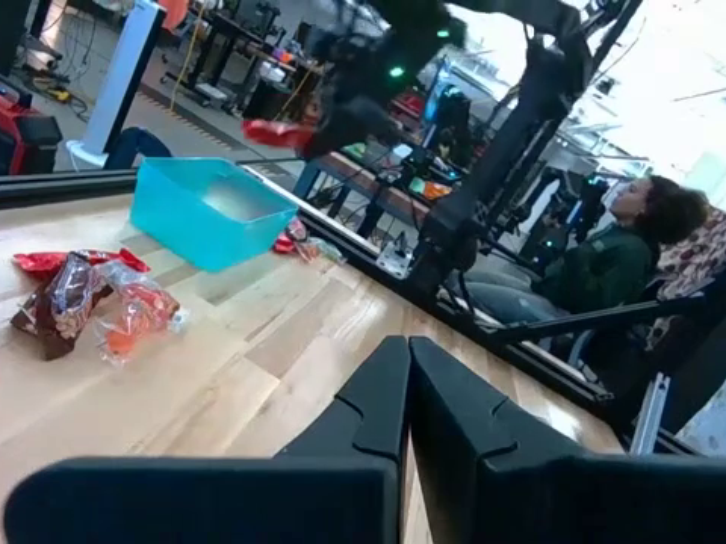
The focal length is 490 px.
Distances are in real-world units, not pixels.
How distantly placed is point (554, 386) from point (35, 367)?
0.683 m

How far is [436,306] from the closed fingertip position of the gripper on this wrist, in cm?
65.2

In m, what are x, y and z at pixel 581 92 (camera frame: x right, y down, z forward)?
(0.294, -0.241, 0.655)

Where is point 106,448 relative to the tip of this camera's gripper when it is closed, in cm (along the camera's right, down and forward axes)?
(-15.2, 7.7, 15.8)

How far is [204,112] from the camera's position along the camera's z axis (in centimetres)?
484.5

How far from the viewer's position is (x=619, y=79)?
170.06 inches

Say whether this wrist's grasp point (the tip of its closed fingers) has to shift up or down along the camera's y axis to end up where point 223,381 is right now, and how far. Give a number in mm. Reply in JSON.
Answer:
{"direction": "down", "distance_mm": 62}

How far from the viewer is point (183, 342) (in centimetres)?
38.1

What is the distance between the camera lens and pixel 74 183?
1.588ft

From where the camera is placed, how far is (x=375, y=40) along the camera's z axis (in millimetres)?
477

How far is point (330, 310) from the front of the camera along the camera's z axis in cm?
57.5

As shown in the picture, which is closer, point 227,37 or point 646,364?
point 646,364

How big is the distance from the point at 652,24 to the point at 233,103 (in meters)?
3.826

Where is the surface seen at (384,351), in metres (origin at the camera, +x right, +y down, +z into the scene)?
(0.004, 0.016, 0.096)

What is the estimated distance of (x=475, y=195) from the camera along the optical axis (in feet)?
2.316

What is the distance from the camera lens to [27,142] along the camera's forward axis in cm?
180.4

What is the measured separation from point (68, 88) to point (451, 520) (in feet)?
13.954

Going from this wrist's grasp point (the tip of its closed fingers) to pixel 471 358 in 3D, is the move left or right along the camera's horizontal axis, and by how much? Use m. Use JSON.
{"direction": "right", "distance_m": 0.139}

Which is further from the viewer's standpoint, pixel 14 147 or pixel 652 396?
pixel 14 147

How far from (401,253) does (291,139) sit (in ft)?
1.309

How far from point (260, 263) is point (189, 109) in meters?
4.680

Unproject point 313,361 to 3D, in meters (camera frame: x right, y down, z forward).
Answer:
(-0.046, 0.084, 0.459)

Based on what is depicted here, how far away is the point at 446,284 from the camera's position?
2.515 feet

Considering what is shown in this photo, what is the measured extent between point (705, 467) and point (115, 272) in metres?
0.403

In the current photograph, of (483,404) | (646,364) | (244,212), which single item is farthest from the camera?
(646,364)

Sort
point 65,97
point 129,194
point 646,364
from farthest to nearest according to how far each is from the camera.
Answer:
1. point 65,97
2. point 646,364
3. point 129,194

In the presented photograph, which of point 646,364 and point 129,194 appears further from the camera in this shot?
point 646,364
